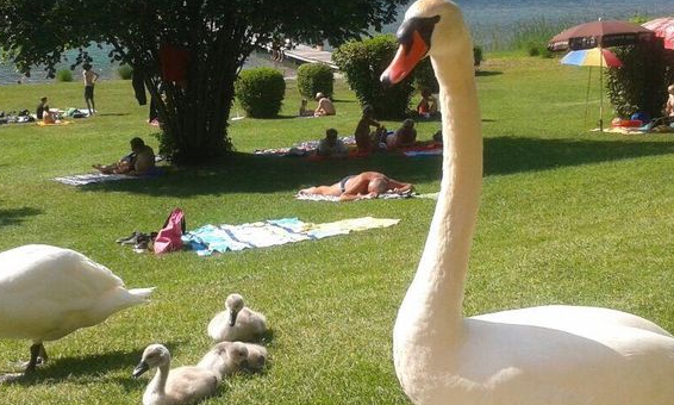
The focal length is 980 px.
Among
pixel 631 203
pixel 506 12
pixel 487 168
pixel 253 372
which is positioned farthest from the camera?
pixel 506 12

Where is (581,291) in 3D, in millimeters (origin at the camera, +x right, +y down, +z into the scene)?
(1986, 722, 8007)

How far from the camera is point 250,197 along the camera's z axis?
17.0m

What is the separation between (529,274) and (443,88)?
514cm

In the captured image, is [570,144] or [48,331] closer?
[48,331]

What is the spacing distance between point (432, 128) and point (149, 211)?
424 inches

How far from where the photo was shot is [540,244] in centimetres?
1029

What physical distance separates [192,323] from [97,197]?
976 cm

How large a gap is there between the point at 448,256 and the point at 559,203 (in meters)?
9.89

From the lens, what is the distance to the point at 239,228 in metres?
14.1

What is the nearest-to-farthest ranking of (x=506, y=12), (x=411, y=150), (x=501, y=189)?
1. (x=501, y=189)
2. (x=411, y=150)
3. (x=506, y=12)

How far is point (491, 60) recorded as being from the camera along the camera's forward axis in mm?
43064

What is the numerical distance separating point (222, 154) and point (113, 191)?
167 inches

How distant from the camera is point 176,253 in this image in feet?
42.3

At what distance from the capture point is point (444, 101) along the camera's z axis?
12.9ft

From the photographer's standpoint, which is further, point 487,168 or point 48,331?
point 487,168

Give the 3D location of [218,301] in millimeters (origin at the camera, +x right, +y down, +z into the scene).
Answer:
(-1137, 954, 9340)

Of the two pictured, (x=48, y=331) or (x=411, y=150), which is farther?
(x=411, y=150)

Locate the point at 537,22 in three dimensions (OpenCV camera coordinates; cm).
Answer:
(1248, -1121, 6204)

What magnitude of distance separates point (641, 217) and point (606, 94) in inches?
688

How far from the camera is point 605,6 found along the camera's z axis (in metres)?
74.9

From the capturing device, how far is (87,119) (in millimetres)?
30466

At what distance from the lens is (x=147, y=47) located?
21050mm
